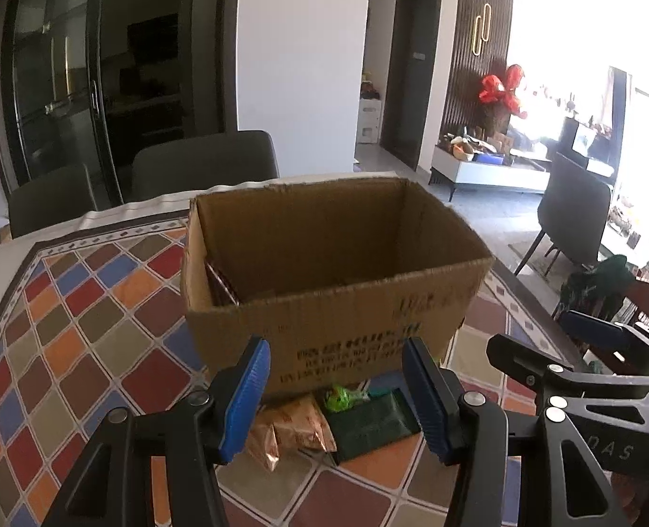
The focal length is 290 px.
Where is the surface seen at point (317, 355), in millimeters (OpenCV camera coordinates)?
(-6, 68, 208)

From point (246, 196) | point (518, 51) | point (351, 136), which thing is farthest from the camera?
point (518, 51)

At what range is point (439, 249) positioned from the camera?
278 mm

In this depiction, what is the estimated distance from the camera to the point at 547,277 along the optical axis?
5.060 feet

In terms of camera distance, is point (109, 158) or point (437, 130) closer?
point (109, 158)

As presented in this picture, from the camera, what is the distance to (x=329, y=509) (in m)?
0.176

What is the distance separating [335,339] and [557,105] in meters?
3.786

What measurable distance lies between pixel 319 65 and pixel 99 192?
136.1cm

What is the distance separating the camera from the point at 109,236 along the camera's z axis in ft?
1.542

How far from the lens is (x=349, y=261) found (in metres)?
0.356

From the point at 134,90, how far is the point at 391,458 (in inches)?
150.12

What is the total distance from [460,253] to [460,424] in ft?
0.691

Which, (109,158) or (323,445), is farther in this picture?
(109,158)

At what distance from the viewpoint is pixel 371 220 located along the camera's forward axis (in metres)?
0.325

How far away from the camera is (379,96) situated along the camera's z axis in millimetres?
3170

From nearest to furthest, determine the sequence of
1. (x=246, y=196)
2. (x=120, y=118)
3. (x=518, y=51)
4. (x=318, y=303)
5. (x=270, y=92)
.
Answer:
1. (x=318, y=303)
2. (x=246, y=196)
3. (x=270, y=92)
4. (x=518, y=51)
5. (x=120, y=118)

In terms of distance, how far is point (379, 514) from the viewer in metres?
0.171

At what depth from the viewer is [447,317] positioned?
23.3cm

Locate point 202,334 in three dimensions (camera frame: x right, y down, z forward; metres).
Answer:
(-0.073, 0.042, 0.160)

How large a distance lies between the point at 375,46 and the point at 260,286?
3.890m

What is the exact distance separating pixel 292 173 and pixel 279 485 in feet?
4.655

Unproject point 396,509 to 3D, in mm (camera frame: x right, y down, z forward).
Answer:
(58, 207, 174)
